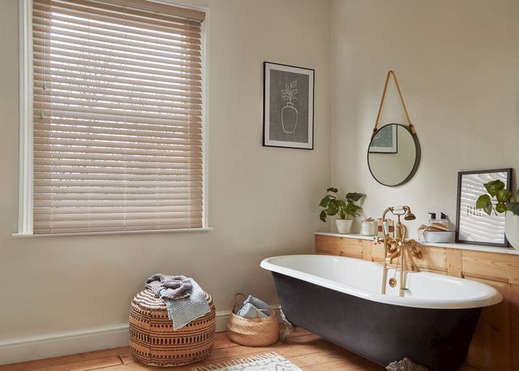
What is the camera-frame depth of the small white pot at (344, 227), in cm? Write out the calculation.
Edges: (334, 221), (353, 221)
True span parallel to the image plane ≈ 14.5 cm
Span in pixels = 353 − 334 = 19 px
Focal length ≈ 460 px
Distance = focal length × true span ÷ span in pixels = 460 × 14.5 ÷ 19 = 351.1 cm
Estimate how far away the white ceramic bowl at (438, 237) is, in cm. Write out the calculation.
Edges: (423, 237), (454, 236)
True span parallel to the image plane ≈ 18.8 cm
Span in pixels = √((454 − 423)² + (237 − 236)²) = 31 px
Distance = focal length × true span ÷ span in pixels = 460 × 18.8 ÷ 31 = 279.0 cm
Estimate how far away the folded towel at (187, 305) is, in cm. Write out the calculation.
Edges: (168, 315), (206, 293)
True span parallel to the image plane ≈ 26.4 cm
Span in pixels = √((206 − 168)² + (315 − 293)²) = 44 px
Distance = focal length × true span ÷ span in pixels = 460 × 26.4 ÷ 44 = 276.0 cm
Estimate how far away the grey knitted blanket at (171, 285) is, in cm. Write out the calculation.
Edges: (144, 285), (192, 288)
True span parallel to the image plane ≈ 29.9 cm
Span in pixels = √((192 − 144)² + (288 − 285)²) = 48 px
Distance = focal length × true span ÷ span in pixels = 460 × 29.9 ÷ 48 = 286.5 cm
